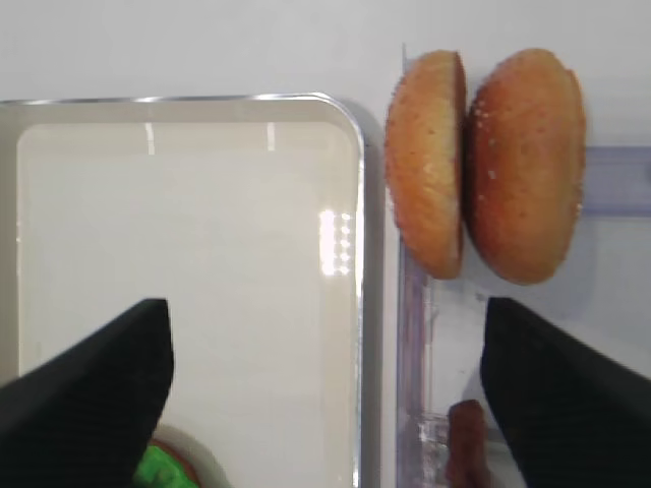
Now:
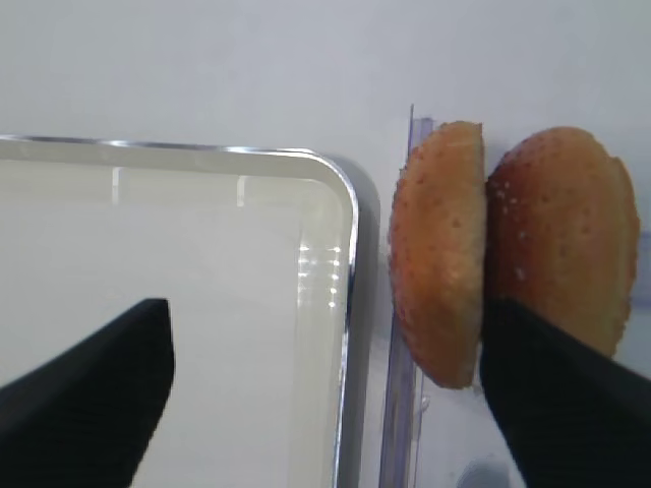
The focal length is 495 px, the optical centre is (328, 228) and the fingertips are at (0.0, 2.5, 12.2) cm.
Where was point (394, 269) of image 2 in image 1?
[388, 179]
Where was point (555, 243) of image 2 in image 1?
[518, 144]
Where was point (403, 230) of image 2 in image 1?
[391, 143]
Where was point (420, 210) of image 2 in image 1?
[403, 125]
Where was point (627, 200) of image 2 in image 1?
[575, 102]
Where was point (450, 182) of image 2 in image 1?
[425, 99]
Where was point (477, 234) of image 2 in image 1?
[449, 138]
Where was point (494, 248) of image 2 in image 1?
[473, 158]
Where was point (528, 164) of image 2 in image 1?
[497, 82]
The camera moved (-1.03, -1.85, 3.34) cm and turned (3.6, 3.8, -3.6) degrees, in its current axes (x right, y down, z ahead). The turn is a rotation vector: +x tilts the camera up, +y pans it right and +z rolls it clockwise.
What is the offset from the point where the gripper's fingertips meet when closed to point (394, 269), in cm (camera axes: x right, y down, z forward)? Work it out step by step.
Match in image 1: (388, 179)
Lens distortion: small
Without the rotation = (388, 179) rotated by (-3.6, -3.8, 3.6) degrees = (357, 213)
Parallax in y = 213 − 269 = -56 px
Pixels from centre = 213 − 228 = -15 px
Depth = (focal length × move down − pixels from centre × move ahead) ÷ parallax = (495 × (-1.85) − (-15) × 3.34) ÷ (-56) = (-915.75 − (-50.1)) ÷ (-56) = -865.65 ÷ (-56) = 15.5 cm
Right of the camera = (x − centre x) × depth ÷ focal length = (394 − 328) × 15.5 ÷ 495 = 2.1 cm
Down from the camera = (y − centre y) × depth ÷ focal length = (269 − 228) × 15.5 ÷ 495 = 1.3 cm
Offset = (right, down, depth) − fingertips = (2.1, 1.3, 15.5) − (0.0, 2.5, 12.2) = (2.1, -1.2, 3.3) cm
Is that point where the fingertips would close? no
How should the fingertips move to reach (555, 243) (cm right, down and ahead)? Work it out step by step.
Match in image 1: (518, 144)
Lens distortion: small
Without the rotation = (518, 144) rotated by (-3.6, -3.8, 3.6) degrees = (484, 188)
Parallax in x = 484 − 555 = -71 px
Pixels from centre = 484 − 328 = 156 px
Depth = (focal length × move right − pixels from centre × move ahead) ÷ parallax = (495 × (-1.03) − 156 × 3.34) ÷ (-71) = (-509.85 − 521.04) ÷ (-71) = -1030.89 ÷ (-71) = 14.5 cm
Right of the camera = (x − centre x) × depth ÷ focal length = (555 − 328) × 14.5 ÷ 495 = 6.6 cm
Down from the camera = (y − centre y) × depth ÷ focal length = (243 − 228) × 14.5 ÷ 495 = 0.4 cm
Offset = (right, down, depth) − fingertips = (6.6, 0.4, 14.5) − (0.0, 2.5, 12.2) = (6.6, -2.1, 2.3) cm
Is that point where the fingertips would close? no
